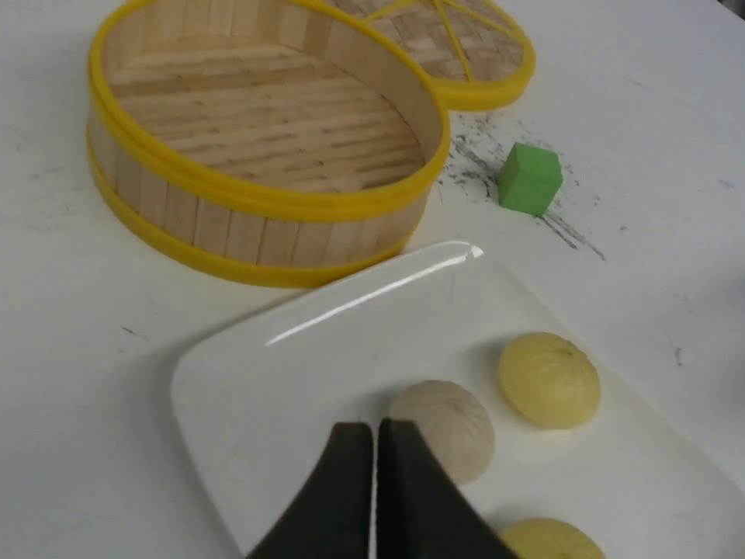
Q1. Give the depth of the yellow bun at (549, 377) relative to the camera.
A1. 36 cm

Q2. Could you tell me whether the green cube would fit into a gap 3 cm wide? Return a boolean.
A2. false

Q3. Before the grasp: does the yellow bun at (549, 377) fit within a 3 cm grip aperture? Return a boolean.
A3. false

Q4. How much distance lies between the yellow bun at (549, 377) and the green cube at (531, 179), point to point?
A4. 19 cm

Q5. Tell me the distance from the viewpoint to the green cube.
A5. 49 cm

